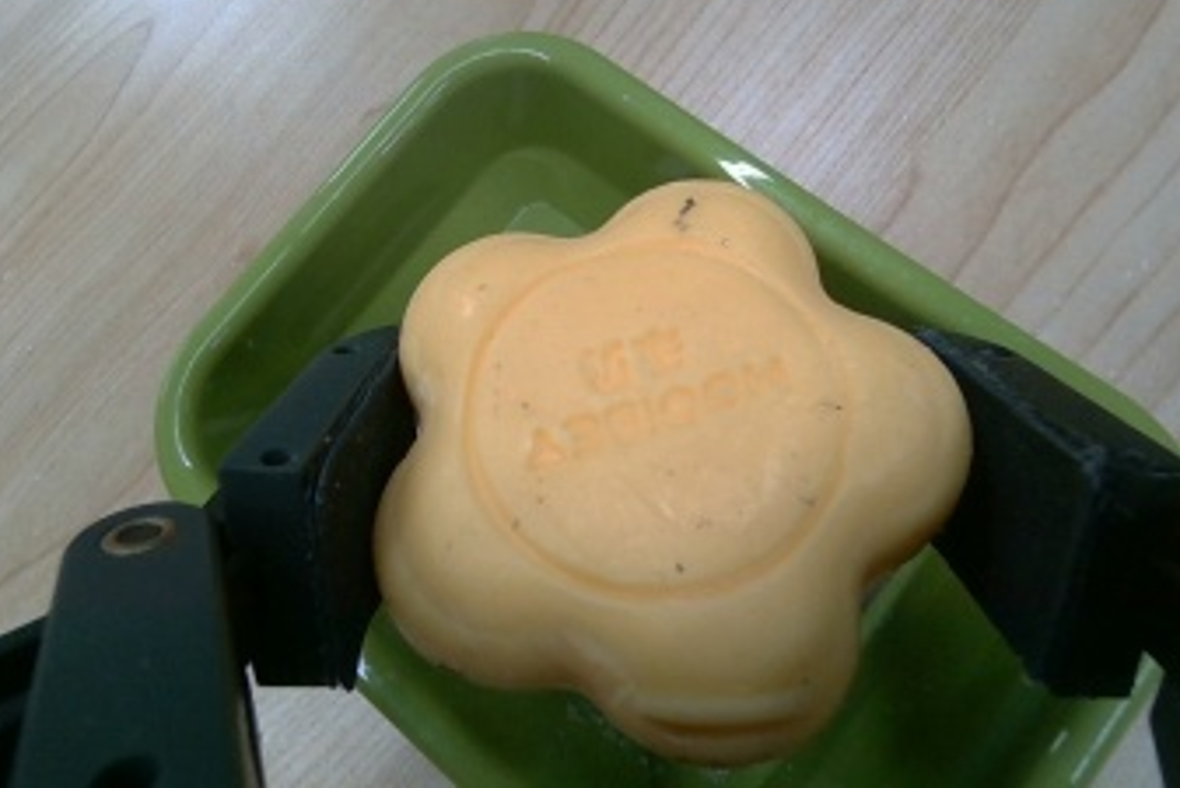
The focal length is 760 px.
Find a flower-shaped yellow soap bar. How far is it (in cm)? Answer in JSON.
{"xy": [688, 464], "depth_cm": 5.6}
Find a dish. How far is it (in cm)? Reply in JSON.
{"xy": [526, 134], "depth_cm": 11.4}
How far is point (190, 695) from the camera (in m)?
0.047
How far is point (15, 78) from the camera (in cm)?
16.8
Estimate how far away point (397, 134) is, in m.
0.101
